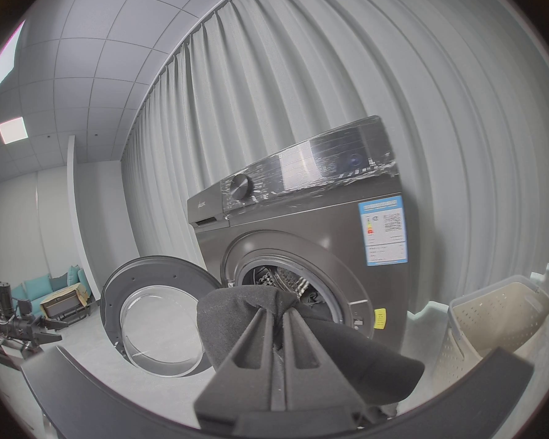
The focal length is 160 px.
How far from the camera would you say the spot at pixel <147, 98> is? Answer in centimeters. Approx. 174.8 centimeters.
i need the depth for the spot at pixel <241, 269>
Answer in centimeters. Approx. 43.3 centimeters.
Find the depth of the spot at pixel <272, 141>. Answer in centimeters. Approx. 84.7 centimeters.
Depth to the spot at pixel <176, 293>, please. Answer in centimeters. Approx. 40.3 centimeters.
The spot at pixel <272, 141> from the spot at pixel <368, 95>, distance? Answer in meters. Approx. 0.554 meters.
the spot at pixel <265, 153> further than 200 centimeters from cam No.
